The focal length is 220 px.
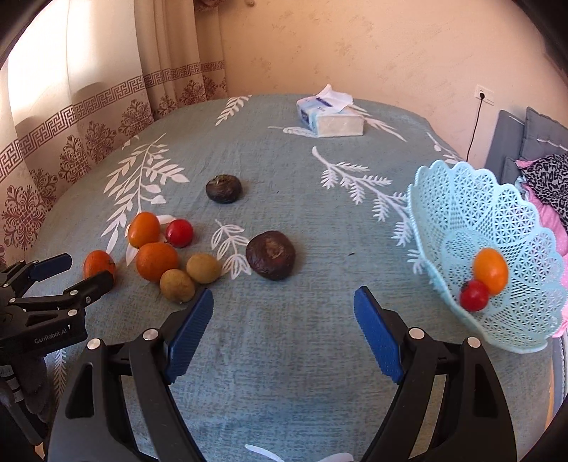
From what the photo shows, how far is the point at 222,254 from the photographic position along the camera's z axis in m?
0.19

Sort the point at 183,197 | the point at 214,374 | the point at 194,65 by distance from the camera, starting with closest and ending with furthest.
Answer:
the point at 214,374
the point at 183,197
the point at 194,65

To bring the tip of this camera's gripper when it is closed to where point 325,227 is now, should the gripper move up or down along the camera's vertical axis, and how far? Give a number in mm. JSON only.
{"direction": "up", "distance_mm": 42}

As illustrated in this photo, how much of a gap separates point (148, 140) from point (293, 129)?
1.116 ft

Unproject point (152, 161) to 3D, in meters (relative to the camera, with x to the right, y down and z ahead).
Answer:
(-0.236, -0.132, 0.336)

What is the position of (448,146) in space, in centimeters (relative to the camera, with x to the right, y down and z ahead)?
(36.6, -18.9, 34.5)

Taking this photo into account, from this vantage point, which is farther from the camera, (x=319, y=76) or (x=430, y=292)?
(x=319, y=76)

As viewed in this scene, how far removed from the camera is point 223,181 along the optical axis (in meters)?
0.23

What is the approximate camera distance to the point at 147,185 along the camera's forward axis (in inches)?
11.25

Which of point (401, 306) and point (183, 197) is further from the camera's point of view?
point (183, 197)

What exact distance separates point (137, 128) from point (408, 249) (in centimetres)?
73.0

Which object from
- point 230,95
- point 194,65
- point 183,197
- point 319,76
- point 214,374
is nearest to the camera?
point 214,374

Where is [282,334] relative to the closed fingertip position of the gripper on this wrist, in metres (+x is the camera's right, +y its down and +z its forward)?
(0.000, 0.032, 0.008)

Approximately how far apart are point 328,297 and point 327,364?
0.05 m

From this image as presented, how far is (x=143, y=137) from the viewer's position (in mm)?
431

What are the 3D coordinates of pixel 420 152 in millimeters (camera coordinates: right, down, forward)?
(251, -146, 315)

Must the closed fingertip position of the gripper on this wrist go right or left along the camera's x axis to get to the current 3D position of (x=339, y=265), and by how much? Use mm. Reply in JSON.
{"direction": "right", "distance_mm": 47}

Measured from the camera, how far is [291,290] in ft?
0.53

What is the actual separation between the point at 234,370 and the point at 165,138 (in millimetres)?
481

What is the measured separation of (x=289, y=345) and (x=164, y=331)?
8.6 centimetres

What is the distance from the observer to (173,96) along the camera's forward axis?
0.58 meters

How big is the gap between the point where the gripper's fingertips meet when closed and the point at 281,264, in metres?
0.04

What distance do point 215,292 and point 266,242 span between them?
0.06m

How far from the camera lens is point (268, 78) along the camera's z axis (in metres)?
0.94

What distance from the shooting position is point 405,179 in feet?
0.85

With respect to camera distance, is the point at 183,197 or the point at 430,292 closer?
the point at 430,292

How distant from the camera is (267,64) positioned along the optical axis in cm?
87.9
